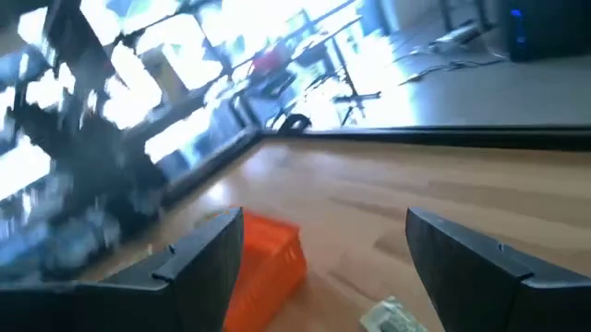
Q: how far forward along the approach axis is the orange bin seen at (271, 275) relative to the finger tips
Measure in m. Reply in plain English.
A: Only counting the approach direction, the orange bin is forward of the fingertip plane by 0.126 m.
Q: How do I reposition the tool tip sideways and up or down so it's aimed at the orange bin? Measure in m. Reply in plain English.
A: The end effector points straight at the orange bin after shifting 0.037 m to the left and 0.134 m down.
